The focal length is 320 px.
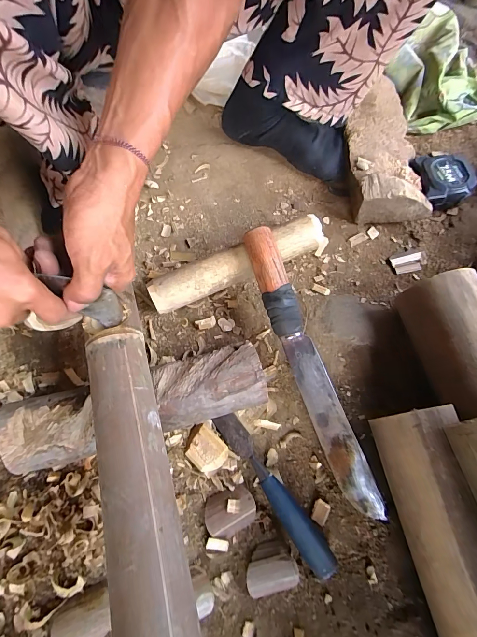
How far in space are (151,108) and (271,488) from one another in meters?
0.366

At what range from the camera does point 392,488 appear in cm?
31.5

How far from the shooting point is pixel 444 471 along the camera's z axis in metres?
0.281

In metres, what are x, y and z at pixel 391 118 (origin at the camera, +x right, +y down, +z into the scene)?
(0.247, -0.323, 0.517)

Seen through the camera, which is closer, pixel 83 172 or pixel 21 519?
pixel 83 172

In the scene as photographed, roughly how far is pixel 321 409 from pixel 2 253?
326 mm

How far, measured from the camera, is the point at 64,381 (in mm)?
386

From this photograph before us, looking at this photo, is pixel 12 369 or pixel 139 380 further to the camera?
pixel 12 369

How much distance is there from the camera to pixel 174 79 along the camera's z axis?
245mm

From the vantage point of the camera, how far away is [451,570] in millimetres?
262

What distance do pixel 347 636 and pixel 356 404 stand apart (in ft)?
0.704

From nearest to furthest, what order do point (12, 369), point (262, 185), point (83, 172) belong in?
1. point (83, 172)
2. point (12, 369)
3. point (262, 185)

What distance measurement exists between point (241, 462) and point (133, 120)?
34.6cm

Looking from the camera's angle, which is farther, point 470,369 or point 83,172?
point 470,369

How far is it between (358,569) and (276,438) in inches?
5.69

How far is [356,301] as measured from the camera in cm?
42.5

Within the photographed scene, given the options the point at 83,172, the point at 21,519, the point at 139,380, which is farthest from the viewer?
the point at 21,519

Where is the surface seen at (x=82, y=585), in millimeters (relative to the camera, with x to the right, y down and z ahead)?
(-151, 258, 310)

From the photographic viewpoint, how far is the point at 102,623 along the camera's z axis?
0.297 m

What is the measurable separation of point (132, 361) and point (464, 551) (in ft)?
1.067

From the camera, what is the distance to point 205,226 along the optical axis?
0.482 m

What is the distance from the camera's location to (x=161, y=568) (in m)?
0.221

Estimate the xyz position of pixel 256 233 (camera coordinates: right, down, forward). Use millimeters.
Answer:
(21, -102, 385)
